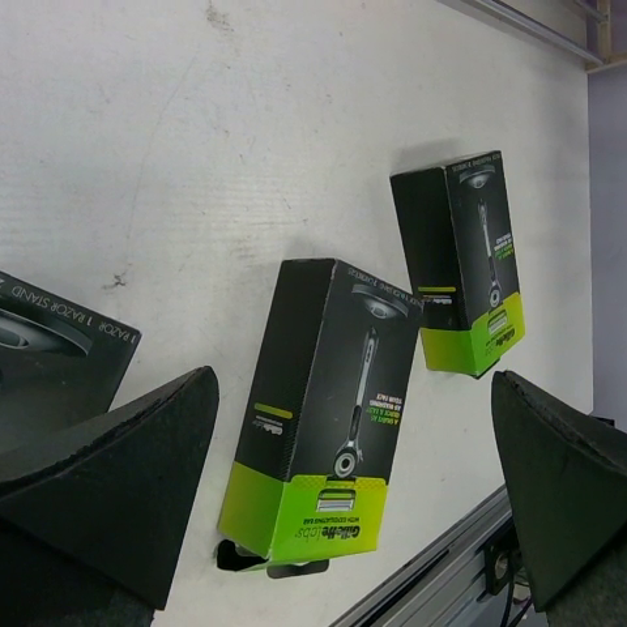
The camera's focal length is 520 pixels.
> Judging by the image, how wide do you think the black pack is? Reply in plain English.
0.108 meters, roughly.
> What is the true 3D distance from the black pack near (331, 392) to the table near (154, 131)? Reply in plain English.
Approximately 0.182 meters.
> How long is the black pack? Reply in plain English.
Around 0.203 meters long.
